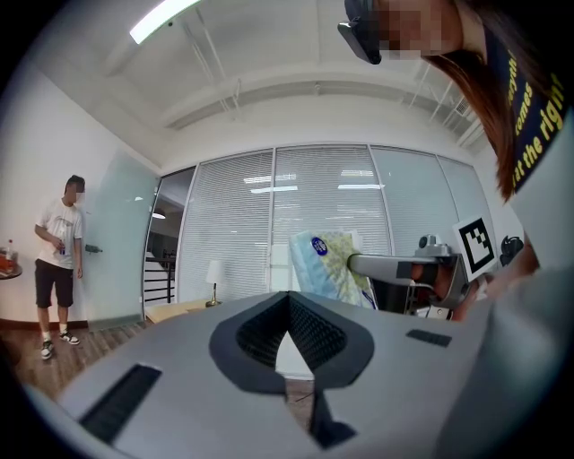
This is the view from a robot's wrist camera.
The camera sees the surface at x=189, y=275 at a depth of 4.1 ft.
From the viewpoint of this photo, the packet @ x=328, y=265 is 0.5 ft away.
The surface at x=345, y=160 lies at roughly 4.2 ft from the camera.
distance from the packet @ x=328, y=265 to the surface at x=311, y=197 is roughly 3.8 ft
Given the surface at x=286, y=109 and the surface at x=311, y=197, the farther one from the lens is the surface at x=286, y=109.
